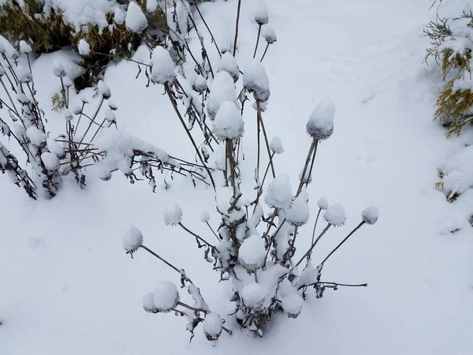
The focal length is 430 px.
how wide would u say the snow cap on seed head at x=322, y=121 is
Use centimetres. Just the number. 3.7
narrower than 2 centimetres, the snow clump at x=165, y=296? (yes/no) no
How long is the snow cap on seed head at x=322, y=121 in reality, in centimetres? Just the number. 6.3
